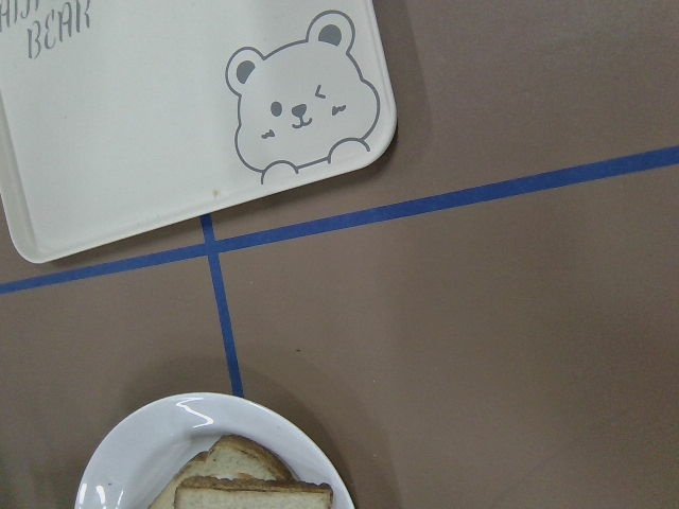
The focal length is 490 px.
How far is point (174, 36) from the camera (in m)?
0.381
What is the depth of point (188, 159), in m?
0.386
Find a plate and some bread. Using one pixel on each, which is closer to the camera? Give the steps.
Plate: at (138, 458), depth ≈ 41.1 cm
Bread: at (196, 492), depth ≈ 35.0 cm
Depths: 35.0 < 41.1
Answer: bread
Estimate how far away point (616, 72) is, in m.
0.279
